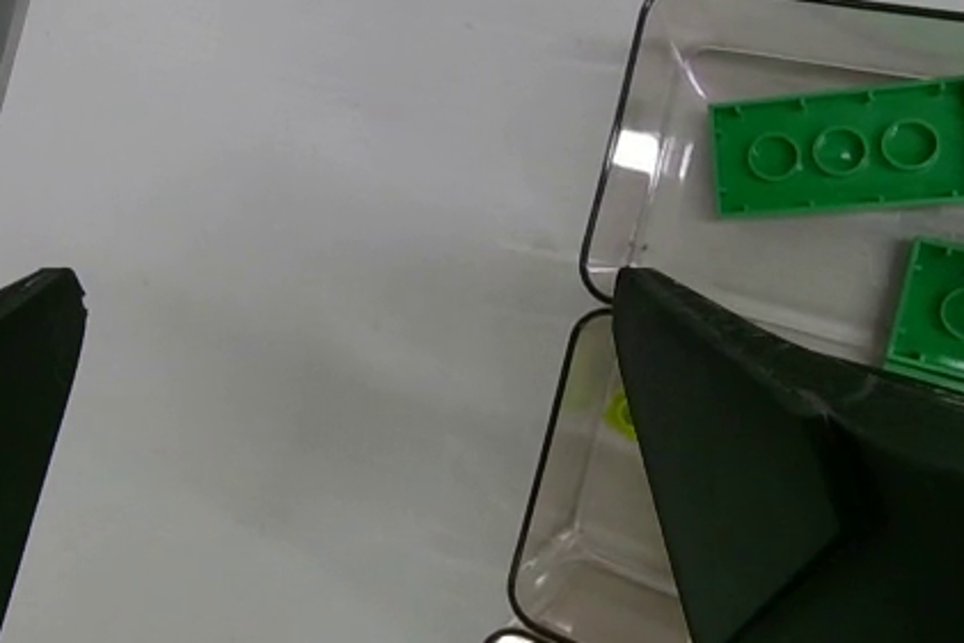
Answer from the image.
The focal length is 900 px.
(1) sideways move needed to align with the dark green lego located at (885, 147)?
1. left 13.5 cm
2. right 13.5 cm
Solution: 2
(2) how much further does the gripper need to advance to be level with the dark green lego located at (885, 147)
1. 11.9 cm
2. 3.8 cm
3. 21.0 cm
4. 6.8 cm
Solution: 4
